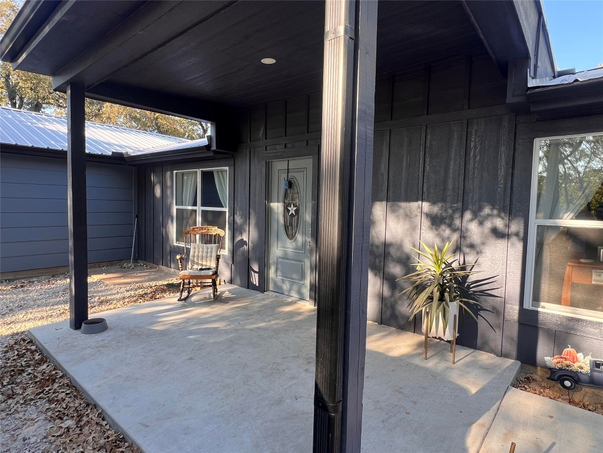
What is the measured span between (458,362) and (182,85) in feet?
13.7

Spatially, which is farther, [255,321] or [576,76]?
[255,321]

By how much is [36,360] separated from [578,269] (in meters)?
4.64

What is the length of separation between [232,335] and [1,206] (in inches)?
214

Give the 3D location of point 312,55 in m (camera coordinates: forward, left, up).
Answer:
(3.37, -0.11, 1.63)

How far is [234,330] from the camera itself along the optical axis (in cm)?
369

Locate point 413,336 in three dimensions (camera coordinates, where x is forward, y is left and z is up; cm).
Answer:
(356, -113, -111)

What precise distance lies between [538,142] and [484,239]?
35.9 inches

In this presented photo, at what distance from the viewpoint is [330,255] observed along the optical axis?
1308 mm

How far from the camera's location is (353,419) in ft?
4.50

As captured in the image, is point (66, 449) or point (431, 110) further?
point (431, 110)

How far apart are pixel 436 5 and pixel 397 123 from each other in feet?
4.34

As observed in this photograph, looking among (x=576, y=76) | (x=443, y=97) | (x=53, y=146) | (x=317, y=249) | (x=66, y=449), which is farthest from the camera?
(x=53, y=146)

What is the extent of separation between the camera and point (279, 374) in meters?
2.76

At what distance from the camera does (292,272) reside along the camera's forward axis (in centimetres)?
484

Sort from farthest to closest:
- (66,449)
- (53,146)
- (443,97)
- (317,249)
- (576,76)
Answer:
(53,146)
(317,249)
(443,97)
(576,76)
(66,449)

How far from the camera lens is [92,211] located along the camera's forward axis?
7293 millimetres

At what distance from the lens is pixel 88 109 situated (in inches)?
608

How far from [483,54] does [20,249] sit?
25.1ft

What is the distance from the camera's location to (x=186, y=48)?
3.20 m

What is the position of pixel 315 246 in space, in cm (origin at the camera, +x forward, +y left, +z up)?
(450, -18, -25)

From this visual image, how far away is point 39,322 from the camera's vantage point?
13.4ft

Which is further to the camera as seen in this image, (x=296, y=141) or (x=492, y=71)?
(x=296, y=141)
